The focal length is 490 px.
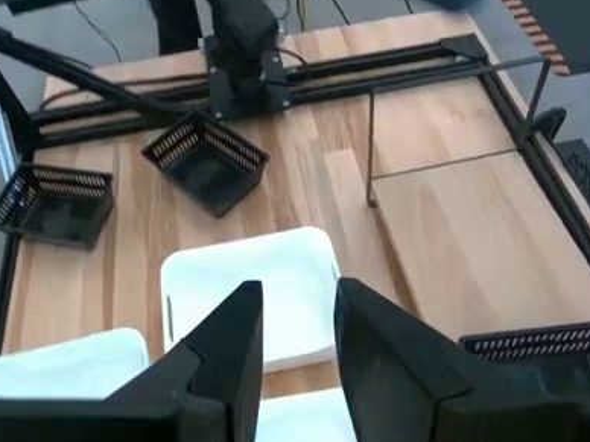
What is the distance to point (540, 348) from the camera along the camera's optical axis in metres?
0.505

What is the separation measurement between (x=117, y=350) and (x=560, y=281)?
497mm

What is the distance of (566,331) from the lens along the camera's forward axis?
1.594 ft

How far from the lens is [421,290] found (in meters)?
0.568

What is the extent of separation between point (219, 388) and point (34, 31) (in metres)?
2.581

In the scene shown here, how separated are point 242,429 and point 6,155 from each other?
0.766 metres

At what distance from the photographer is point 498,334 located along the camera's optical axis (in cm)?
49.2

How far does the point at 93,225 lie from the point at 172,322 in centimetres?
20.9

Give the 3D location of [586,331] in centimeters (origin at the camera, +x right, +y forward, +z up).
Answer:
(27.3, 48.6, -10.4)

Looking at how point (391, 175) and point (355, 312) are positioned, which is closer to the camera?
point (355, 312)

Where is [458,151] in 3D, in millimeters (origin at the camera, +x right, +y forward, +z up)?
(233, 729, 101)

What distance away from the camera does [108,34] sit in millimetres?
2151

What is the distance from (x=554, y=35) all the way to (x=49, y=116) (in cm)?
204.1

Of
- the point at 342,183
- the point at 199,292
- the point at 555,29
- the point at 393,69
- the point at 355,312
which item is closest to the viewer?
the point at 355,312

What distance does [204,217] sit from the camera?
689mm

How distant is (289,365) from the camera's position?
0.563 m

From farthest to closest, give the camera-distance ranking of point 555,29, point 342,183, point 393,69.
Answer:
point 555,29
point 393,69
point 342,183

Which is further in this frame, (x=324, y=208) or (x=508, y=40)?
(x=508, y=40)

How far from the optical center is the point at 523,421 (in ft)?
0.160

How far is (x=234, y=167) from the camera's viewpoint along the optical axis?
28.82 inches

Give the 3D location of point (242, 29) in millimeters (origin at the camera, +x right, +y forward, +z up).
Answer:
(-73, 671, 264)

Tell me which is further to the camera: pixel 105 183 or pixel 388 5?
pixel 388 5

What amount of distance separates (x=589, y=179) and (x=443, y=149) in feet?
1.498
